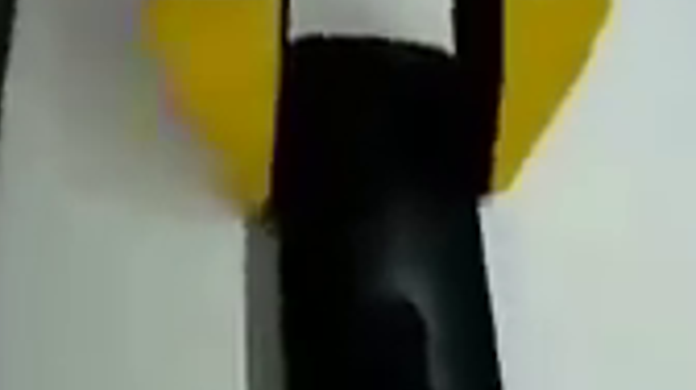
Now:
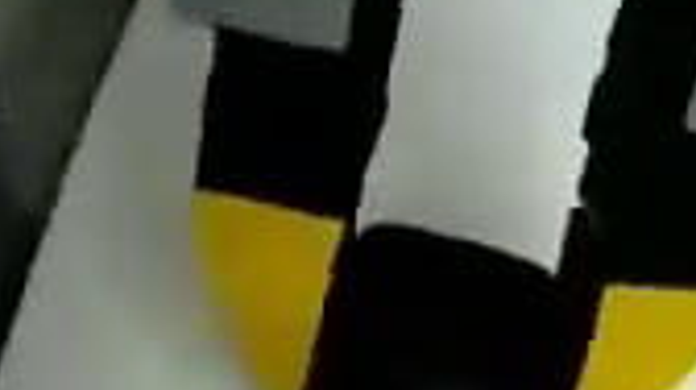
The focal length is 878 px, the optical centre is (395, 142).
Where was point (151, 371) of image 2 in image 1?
[126, 226]
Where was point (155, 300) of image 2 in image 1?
[113, 167]
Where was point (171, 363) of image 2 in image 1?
[143, 214]
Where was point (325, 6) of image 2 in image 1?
out of view
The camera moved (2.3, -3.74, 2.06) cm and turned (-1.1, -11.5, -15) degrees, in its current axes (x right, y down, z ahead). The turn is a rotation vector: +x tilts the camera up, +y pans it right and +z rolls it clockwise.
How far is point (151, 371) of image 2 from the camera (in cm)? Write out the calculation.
Match in image 1: (126, 226)
Lens distortion: too large to triangulate
Depth by eye ≈ 14.9 cm
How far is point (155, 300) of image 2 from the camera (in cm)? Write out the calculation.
Match in image 1: (113, 167)
Lens distortion: too large to triangulate
Depth by eye ≈ 15.4 cm
